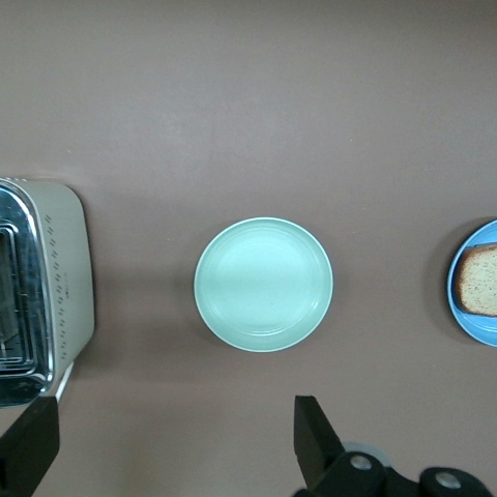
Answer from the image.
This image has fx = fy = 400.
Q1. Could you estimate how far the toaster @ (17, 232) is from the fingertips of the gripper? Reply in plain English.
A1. Something like 31.1 centimeters.

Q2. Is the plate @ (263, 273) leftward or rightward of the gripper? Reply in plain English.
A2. I'm going with right.

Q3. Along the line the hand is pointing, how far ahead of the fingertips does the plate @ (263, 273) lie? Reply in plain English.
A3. 42.8 centimeters from the fingertips.

